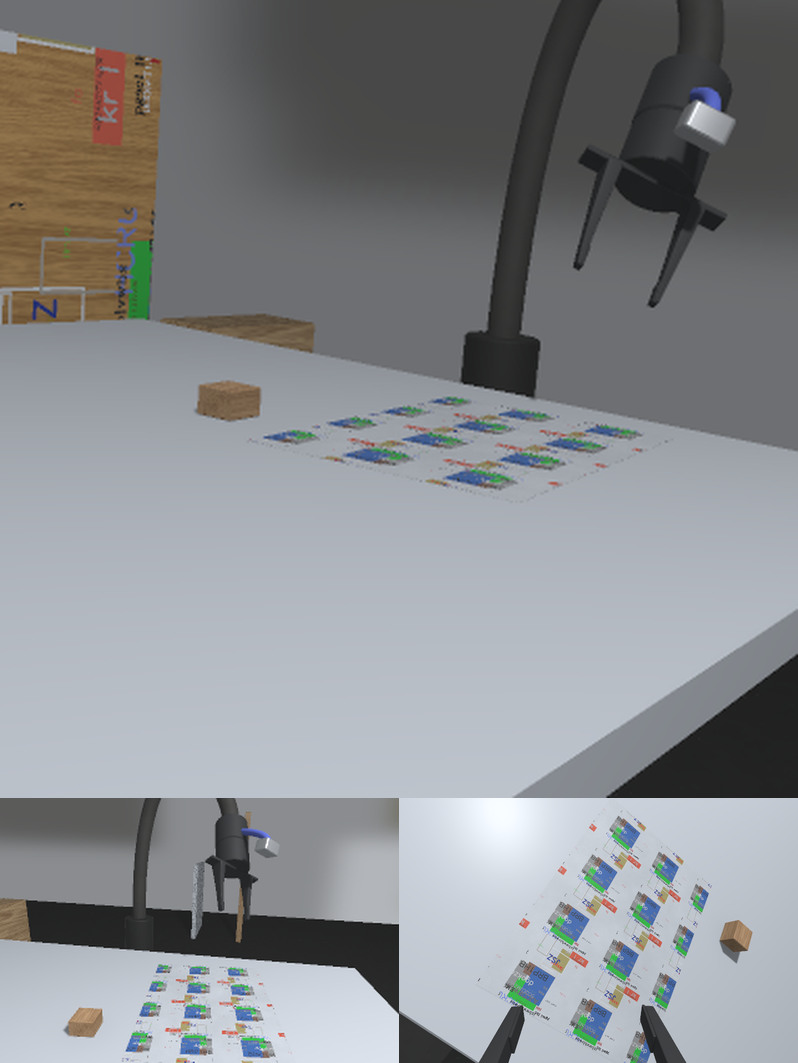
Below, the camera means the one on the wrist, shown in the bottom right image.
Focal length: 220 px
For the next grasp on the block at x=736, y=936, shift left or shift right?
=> right
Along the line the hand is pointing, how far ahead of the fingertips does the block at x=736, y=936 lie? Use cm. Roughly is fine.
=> 20 cm
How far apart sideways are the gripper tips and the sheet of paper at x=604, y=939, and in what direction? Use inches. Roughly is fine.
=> 1 in right
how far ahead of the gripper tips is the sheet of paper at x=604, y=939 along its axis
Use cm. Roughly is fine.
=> 15 cm
